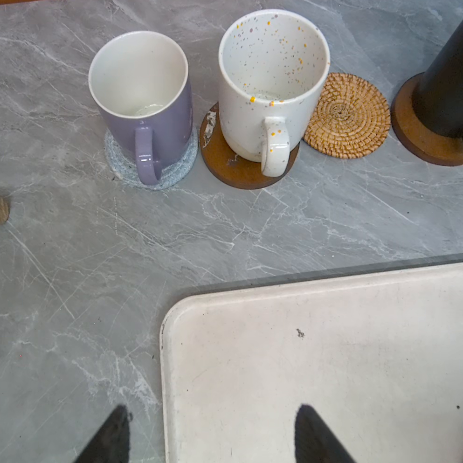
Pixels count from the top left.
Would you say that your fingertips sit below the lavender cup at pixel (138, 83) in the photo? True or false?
true
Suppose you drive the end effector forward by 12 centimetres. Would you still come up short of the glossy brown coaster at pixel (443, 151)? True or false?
true
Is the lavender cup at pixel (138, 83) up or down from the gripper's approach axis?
up
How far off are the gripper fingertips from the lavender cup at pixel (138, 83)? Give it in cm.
31.6 centimetres
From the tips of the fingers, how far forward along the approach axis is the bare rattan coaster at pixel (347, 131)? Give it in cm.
30.0 centimetres
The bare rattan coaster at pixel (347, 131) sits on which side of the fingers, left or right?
right
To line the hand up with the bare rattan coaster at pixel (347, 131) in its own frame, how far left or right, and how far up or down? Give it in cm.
14.6 centimetres to the right, 3.7 centimetres up
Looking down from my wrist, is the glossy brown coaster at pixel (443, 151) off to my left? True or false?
false
